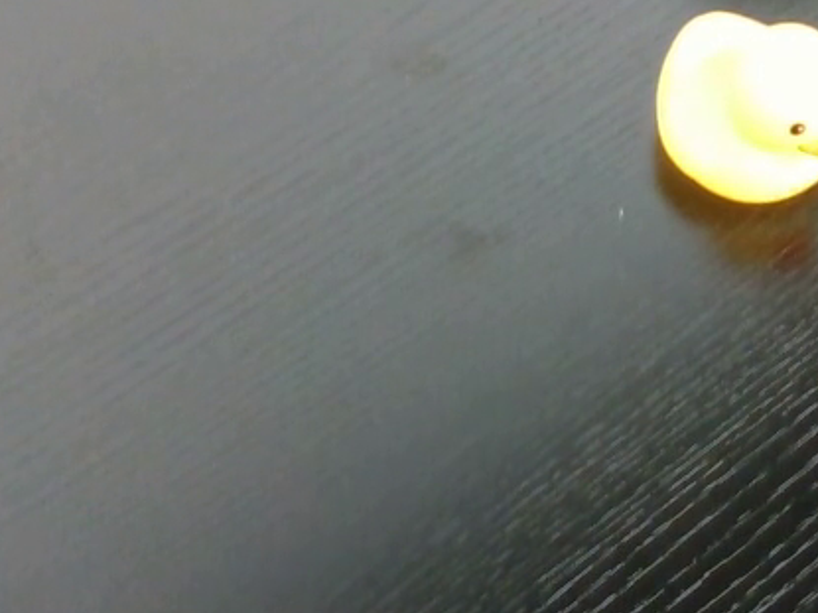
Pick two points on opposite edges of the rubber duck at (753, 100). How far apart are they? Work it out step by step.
True size ≈ 4.4 cm
Opposite edges: (739, 201), (765, 24)
Size in pixels = √((765 − 739)² + (201 − 24)²) = 179 px
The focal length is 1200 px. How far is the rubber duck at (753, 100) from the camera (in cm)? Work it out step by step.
Depth = focal length × true size / size in pixels = 1200 × 4.4 / 179 = 29.5 cm
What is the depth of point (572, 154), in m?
0.325
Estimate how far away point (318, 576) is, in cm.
28.0
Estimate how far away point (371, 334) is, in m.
0.306
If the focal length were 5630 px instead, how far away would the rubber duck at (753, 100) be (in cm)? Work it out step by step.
Depth = focal length × true size / size in pixels = 5630 × 4.4 / 179 = 138.4 cm
